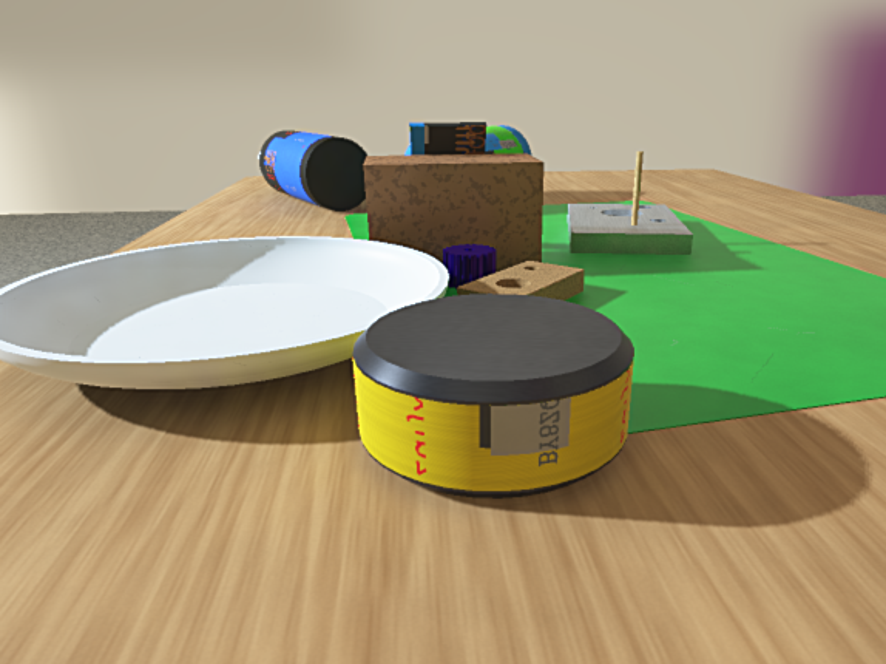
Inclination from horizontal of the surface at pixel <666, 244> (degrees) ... 90
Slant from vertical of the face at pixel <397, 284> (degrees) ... 60
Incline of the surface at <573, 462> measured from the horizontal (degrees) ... 90
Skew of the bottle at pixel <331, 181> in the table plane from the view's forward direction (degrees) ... 30
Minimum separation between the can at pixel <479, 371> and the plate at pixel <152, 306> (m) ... 0.010
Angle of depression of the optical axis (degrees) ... 20
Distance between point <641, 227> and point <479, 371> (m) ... 0.318
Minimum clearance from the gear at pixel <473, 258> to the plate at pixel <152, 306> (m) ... 0.024
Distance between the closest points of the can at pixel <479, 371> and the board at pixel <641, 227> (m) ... 0.216
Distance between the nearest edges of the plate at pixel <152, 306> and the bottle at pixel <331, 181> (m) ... 0.220
